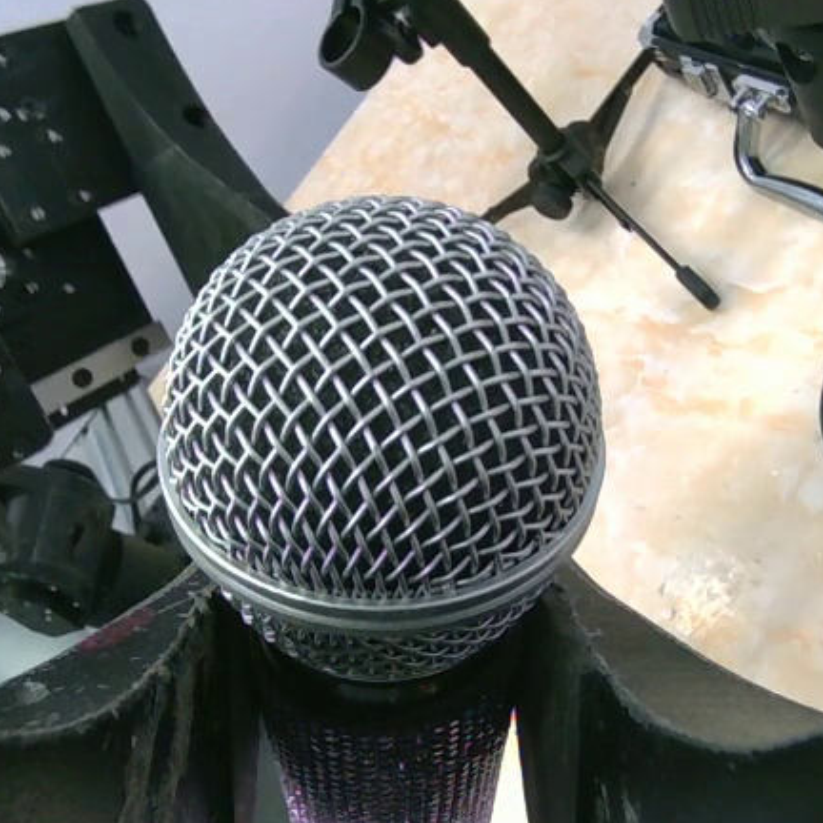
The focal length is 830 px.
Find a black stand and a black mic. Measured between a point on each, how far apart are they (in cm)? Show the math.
Black stand: at (397, 6), depth ≈ 33.6 cm
Black mic: at (380, 442), depth ≈ 7.9 cm
Gap across the image ≈ 17.2 cm
Depth gap = 33.6 - 7.9 = 25.7 cm
Distance = sqrt(gap across the image^2 + depth gap^2) = sqrt(17.2^2 + 25.7^2) = 30.9 cm
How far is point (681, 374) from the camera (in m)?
0.381
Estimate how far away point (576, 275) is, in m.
0.454
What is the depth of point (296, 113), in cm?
75.5
